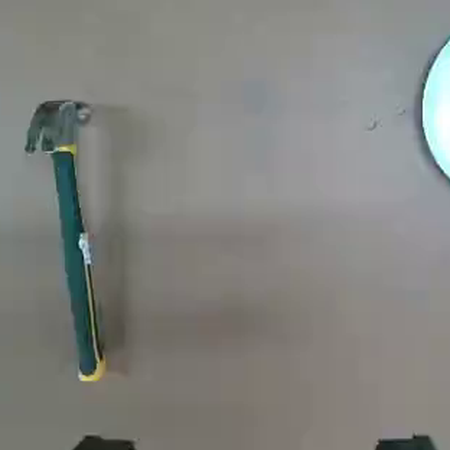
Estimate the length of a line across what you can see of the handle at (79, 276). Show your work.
Actual size ~ 23.8 cm
Edges: (63, 147), (93, 381)
Apparent size = sqrt((93 - 63)**2 + (381 - 147)**2) = 236 px
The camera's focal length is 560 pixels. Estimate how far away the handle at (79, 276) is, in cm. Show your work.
Depth = focal length * actual size / apparent size = 560 * 23.8 / 236 = 56.5 cm
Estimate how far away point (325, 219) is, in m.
0.574
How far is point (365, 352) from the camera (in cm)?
59.6
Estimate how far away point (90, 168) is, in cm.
56.9
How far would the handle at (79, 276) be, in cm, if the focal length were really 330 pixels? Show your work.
Depth = focal length * actual size / apparent size = 330 * 23.8 / 236 = 33.3 cm
